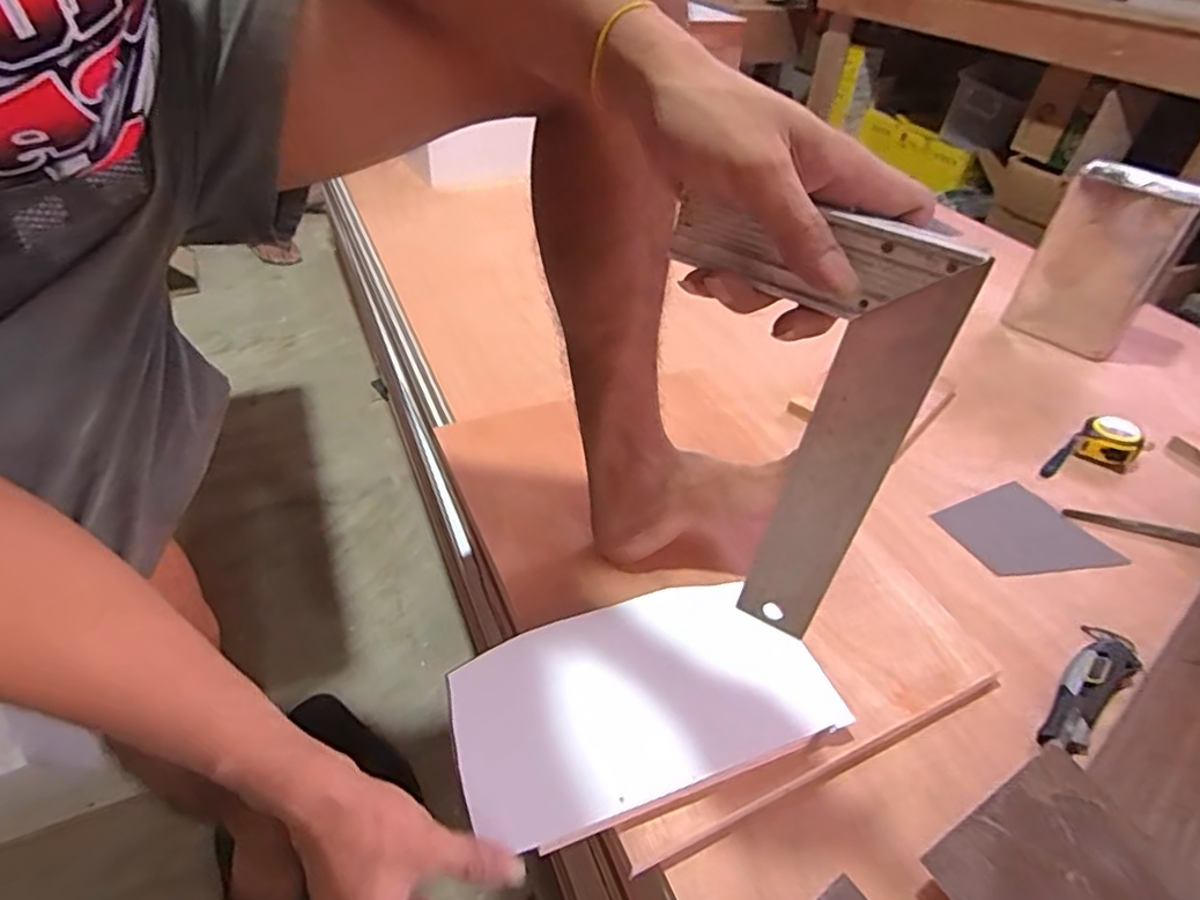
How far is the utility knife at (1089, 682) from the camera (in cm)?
57.0
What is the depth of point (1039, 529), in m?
0.71
